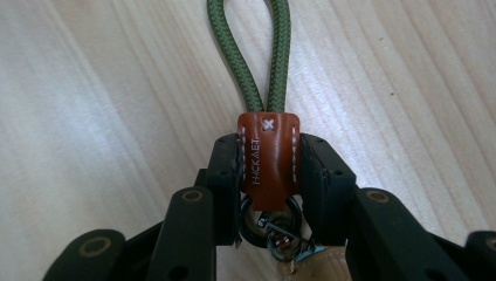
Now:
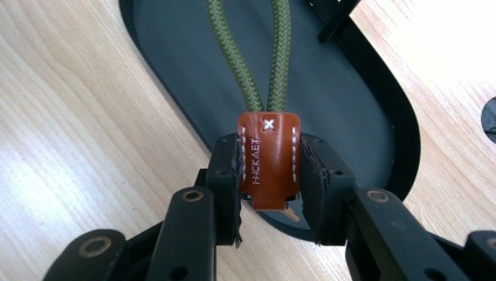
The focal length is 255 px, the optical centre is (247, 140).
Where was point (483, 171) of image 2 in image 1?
out of view
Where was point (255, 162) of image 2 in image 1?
moved
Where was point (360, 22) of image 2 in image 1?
out of view
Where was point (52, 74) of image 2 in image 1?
out of view
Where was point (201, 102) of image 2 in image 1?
out of view
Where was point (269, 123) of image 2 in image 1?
moved
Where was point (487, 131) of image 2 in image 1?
out of view
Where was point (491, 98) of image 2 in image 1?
out of view
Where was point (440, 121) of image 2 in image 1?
out of view
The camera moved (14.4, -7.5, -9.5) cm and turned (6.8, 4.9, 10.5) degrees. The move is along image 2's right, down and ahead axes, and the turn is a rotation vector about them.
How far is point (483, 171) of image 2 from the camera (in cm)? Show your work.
Match in image 1: out of view, so can't triangulate
Depth by eye ≈ 23.4 cm
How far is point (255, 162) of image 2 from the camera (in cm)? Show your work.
Match in image 1: it moved, so can't triangulate
Depth by eye ≈ 8.3 cm
